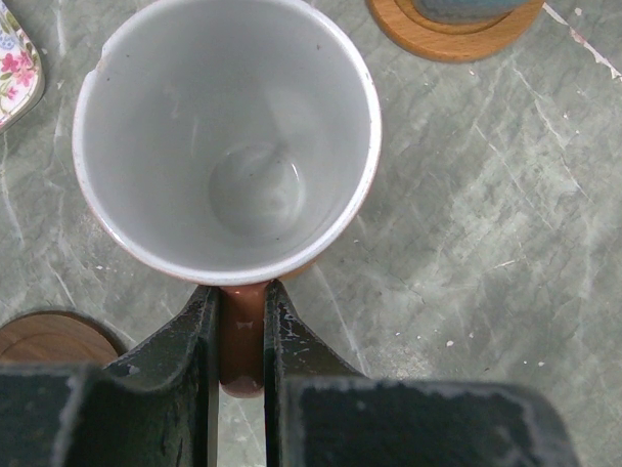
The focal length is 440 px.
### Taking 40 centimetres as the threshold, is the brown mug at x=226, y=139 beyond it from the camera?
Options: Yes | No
No

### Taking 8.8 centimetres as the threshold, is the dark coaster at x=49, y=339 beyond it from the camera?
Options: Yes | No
Yes

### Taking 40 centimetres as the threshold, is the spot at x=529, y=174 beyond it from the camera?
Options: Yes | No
No

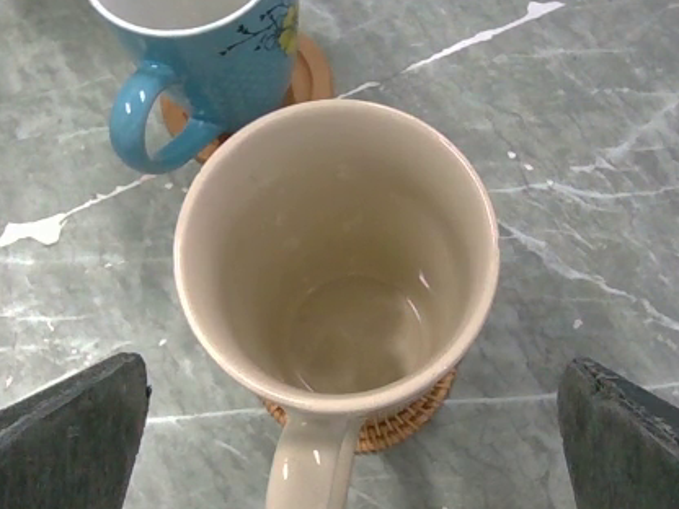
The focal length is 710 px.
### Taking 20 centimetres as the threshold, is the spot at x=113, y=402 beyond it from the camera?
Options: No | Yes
No

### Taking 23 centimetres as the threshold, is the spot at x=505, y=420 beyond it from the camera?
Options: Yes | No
Yes

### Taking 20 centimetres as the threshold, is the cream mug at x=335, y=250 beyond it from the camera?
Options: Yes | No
Yes

